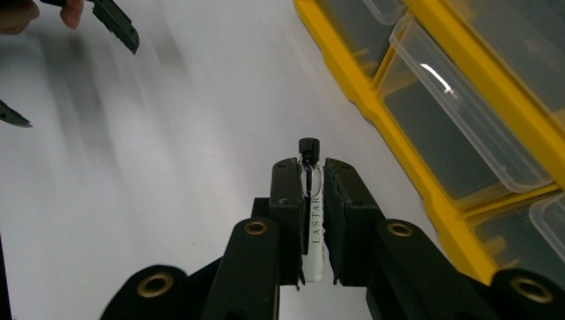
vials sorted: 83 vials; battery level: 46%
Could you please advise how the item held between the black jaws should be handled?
Please grip it gently and keep it upright, as it looks like a small glass vial that could crack or spill.

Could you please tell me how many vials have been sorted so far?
So far, 83 vials have been sorted.

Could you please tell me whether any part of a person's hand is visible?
Yes, at the top left.

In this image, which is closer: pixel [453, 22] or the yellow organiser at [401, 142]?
pixel [453, 22]

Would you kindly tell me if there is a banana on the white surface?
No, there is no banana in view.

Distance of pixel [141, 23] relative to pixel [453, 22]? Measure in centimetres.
29.4 cm

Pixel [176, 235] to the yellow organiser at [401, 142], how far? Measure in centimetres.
19.4 cm

